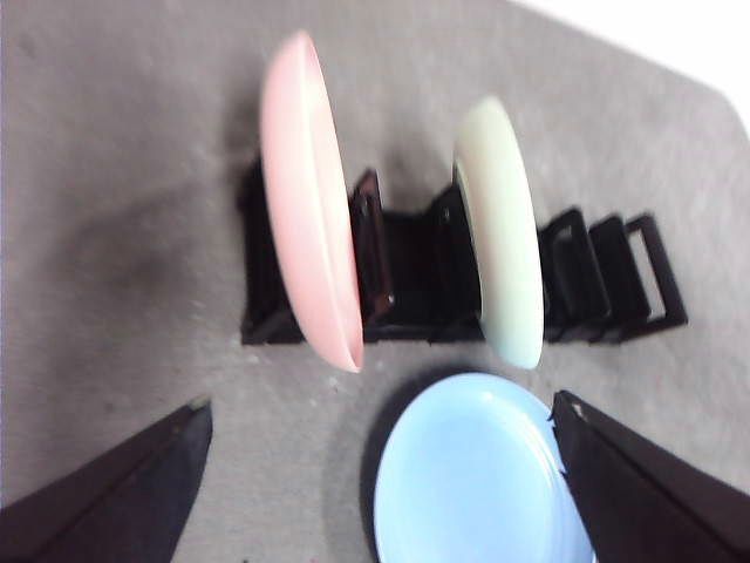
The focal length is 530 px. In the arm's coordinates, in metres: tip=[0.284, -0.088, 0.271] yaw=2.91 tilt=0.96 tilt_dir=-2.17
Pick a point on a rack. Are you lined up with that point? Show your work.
Rack: pixel (404, 264)
Where the gripper would land if lowered vertically: (190, 517)
Gap right in the picture ≈ 0.137 m
Gap up in the picture ≈ 0.202 m
Picture right, in the arm's axes = (cos(yaw), sin(yaw)) = (cos(2.91), sin(2.91)) = (-0.973, 0.230)
Picture up, in the arm's axes = (-sin(yaw), cos(yaw)) = (-0.230, -0.973)
Move = gap right × picture right + gap up × picture up = 0.137 × (-0.973, 0.230) + 0.202 × (-0.230, -0.973) = (-0.180, -0.165) m
New position = tip + move = (0.284, -0.088) + (-0.180, -0.165) = (0.104, -0.253) m
Distance to move = √((-0.180)² + (-0.165)²) = 0.244 m
Lined up (within 0.02 m)? 0.244 ≥ 0.02, so no
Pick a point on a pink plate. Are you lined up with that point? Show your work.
Pink plate: pixel (307, 199)
Where the gripper would land if lowered vertically: (190, 517)
Gap right in the picture ≈ 0.004 m
Gap up in the picture ≈ 0.124 m
Picture right, in the arm's axes = (cos(yaw), sin(yaw)) = (cos(2.91), sin(2.91)) = (-0.973, 0.230)
Picture up, in the arm's axes = (-sin(yaw), cos(yaw)) = (-0.230, -0.973)
Move = gap right × picture right + gap up × picture up = 0.004 × (-0.973, 0.230) + 0.124 × (-0.230, -0.973) = (-0.032, -0.120) m
New position = tip + move = (0.284, -0.088) + (-0.032, -0.120) = (0.252, -0.208) m
Distance to move = √((-0.032)² + (-0.120)²) = 0.124 m
Lined up (within 0.02 m)? 0.124 ≥ 0.02, so no
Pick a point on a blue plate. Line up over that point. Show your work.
Blue plate: pixel (475, 475)
Where the gripper would land if lowered vertically: (190, 517)
Gap right in the picture ≈ 0.210 m
Gap up in the picture ≈ 0.039 m
Picture right, in the arm's axes = (cos(yaw), sin(yaw)) = (cos(2.91), sin(2.91)) = (-0.973, 0.230)
Picture up, in the arm's axes = (-sin(yaw), cos(yaw)) = (-0.230, -0.973)
Move = gap right × picture right + gap up × picture up = 0.210 × (-0.973, 0.230) + 0.039 × (-0.230, -0.973) = (-0.213, 0.010) m
New position = tip + move = (0.284, -0.088) + (-0.213, 0.010) = (0.071, -0.078) m
Distance to move = √((-0.213)² + 0.010²) = 0.213 m
Lined up before the move (within 0.02 m)? 0.213 ≥ 0.02, so no
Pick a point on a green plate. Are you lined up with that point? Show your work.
Green plate: pixel (503, 229)
Where the gripper would land if lowered vertically: (190, 517)
Gap right in the picture ≈ 0.123 m
Gap up in the picture ≈ 0.146 m
Picture right, in the arm's axes = (cos(yaw), sin(yaw)) = (cos(2.91), sin(2.91)) = (-0.973, 0.230)
Picture up, in the arm's axes = (-sin(yaw), cos(yaw)) = (-0.230, -0.973)
Move = gap right × picture right + gap up × picture up = 0.123 × (-0.973, 0.230) + 0.146 × (-0.230, -0.973) = (-0.153, -0.114) m
New position = tip + move = (0.284, -0.088) + (-0.153, -0.114) = (0.131, -0.202) m
Distance to move = √((-0.153)² + (-0.114)²) = 0.191 m
Lined up (within 0.02 m)? 0.191 ≥ 0.02, so no
